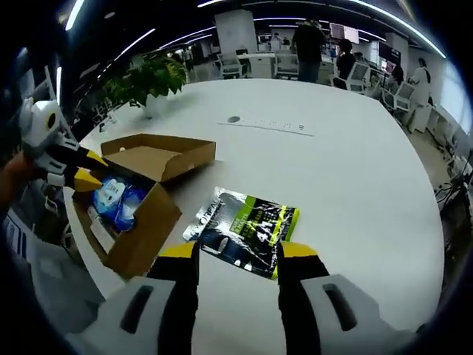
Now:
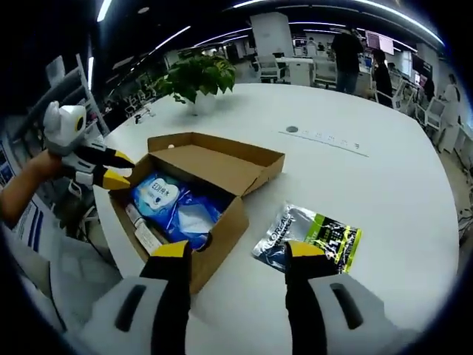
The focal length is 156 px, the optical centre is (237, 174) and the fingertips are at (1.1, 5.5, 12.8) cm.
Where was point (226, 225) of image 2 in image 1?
[150, 209]
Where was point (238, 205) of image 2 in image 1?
[159, 191]
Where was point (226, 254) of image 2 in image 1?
[163, 241]
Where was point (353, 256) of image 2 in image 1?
[290, 236]
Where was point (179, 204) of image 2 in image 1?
[124, 198]
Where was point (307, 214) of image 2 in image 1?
[238, 197]
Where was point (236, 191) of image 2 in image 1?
[156, 178]
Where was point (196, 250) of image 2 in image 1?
[124, 231]
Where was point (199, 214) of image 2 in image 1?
[135, 203]
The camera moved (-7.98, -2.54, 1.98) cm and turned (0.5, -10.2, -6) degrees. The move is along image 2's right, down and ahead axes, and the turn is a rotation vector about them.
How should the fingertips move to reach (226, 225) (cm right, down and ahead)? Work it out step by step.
In image 1: (150, 209)
Lens distortion: too large to triangulate
Estimated depth ~ 19.6 cm
Right of the camera ~ -1.4 cm
Down from the camera ~ 6.6 cm
From the fingertips = (right, down, depth) - fingertips = (-1.4, 6.6, 19.6) - (1.1, 5.5, 12.8) = (-2.5, 1.1, 6.8) cm
If I closed now, would that point be between the fingertips? no
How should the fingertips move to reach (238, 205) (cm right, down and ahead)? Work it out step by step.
In image 1: (159, 191)
Lens distortion: too large to triangulate
Estimated depth ~ 20.6 cm
Right of the camera = (x - centre x) * depth / focal length = (238 - 237) * 20.6 / 156 = 0.1 cm
Down from the camera = (y - centre y) * depth / focal length = (205 - 174) * 20.6 / 156 = 4.1 cm
From the fingertips = (right, down, depth) - fingertips = (0.1, 4.1, 20.6) - (1.1, 5.5, 12.8) = (-1.0, -1.4, 7.8) cm
If I closed now, would that point be between the fingertips? no
